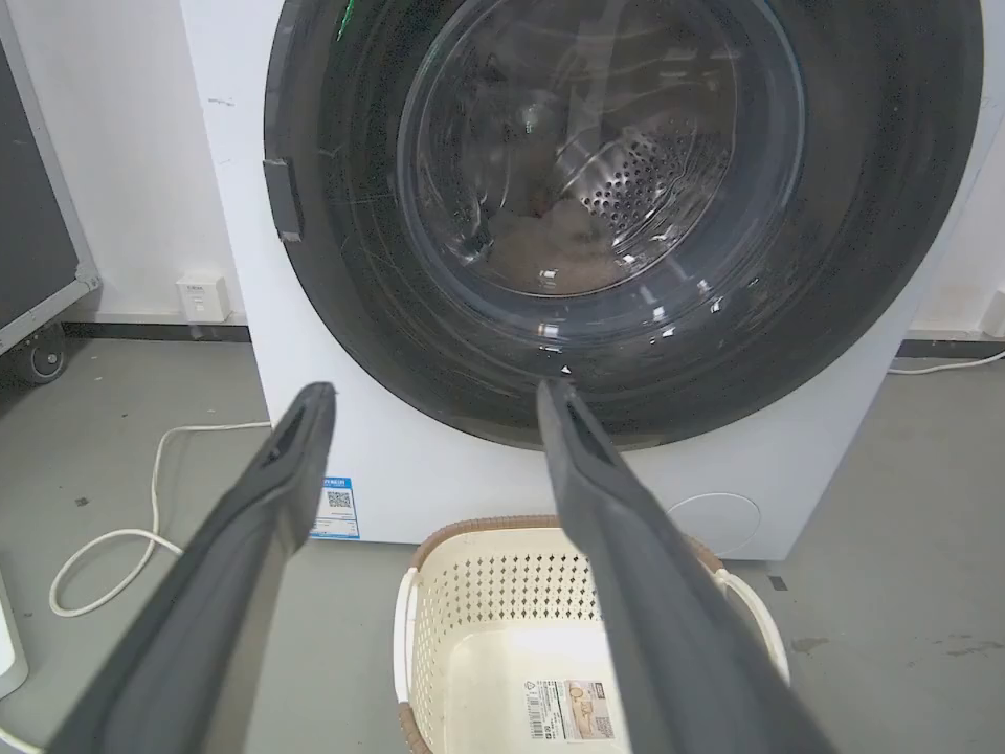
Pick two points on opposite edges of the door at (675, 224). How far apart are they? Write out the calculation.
Physical size ≈ 48.1 cm
Opposite edges: (275, 224), (942, 224)
Size in pixels = 942 - 275 = 667 px
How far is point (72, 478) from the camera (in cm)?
81.3
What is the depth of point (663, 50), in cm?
36.8
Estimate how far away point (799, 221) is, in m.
0.377
